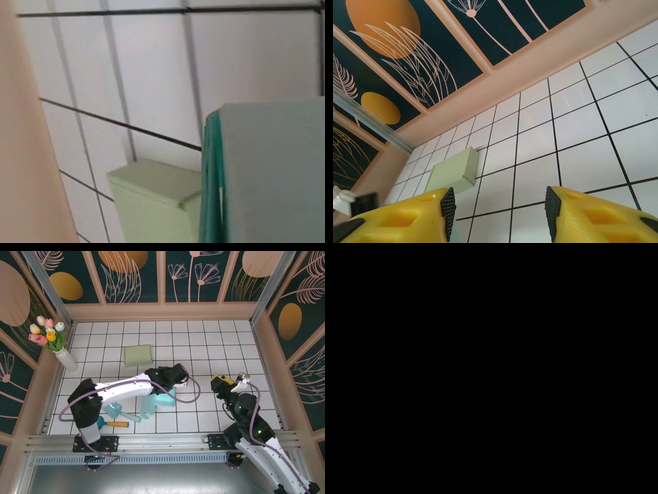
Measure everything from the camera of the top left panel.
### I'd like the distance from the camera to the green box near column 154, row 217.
12.0 in.

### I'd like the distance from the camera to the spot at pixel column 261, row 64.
9.0 in.

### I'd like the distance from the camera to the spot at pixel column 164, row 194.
11.3 in.

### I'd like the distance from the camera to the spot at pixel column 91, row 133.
17.5 in.

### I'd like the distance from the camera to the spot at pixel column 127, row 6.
12.5 in.

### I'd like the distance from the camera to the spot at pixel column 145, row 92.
13.2 in.

